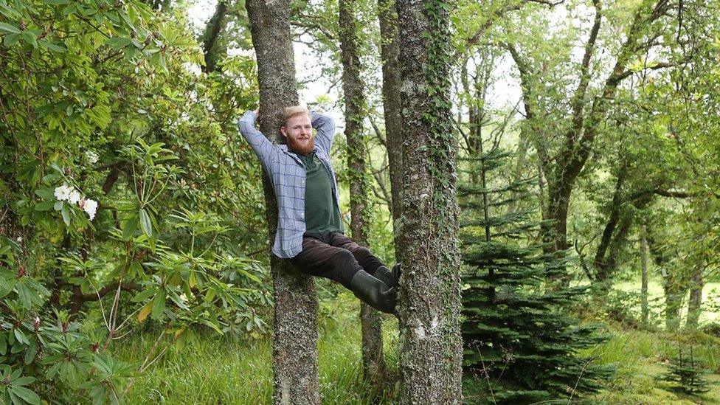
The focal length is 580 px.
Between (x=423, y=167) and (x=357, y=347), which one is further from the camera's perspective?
(x=357, y=347)

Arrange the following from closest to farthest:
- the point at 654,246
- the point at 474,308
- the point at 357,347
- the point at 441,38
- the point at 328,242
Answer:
the point at 441,38
the point at 328,242
the point at 474,308
the point at 357,347
the point at 654,246

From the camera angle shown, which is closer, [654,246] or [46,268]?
[46,268]

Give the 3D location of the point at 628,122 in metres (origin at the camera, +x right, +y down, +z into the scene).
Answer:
(5.22, -1.55, 11.28)

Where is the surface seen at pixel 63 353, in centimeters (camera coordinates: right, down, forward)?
(-169, 86, 331)

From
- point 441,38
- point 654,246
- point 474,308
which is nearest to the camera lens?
point 441,38

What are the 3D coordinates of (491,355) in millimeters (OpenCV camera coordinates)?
(1308, 1517, 5773)

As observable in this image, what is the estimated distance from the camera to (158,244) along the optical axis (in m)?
4.50

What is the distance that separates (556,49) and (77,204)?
36.9 ft

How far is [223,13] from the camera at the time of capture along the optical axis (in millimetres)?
11852

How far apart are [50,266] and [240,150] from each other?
8.05 feet

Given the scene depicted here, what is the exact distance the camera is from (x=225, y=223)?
272 inches

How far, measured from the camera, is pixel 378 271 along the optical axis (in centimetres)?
389

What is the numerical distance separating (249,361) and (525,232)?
3331 mm

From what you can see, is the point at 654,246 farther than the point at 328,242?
Yes

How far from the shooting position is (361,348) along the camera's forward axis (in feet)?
22.4

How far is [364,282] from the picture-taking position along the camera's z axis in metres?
3.61

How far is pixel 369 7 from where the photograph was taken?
772 centimetres

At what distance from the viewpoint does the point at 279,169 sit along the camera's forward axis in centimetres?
378

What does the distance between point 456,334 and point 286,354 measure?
3.71 feet

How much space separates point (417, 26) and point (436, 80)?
1.01 ft

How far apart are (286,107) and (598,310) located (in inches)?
410

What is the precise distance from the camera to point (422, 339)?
10.7ft
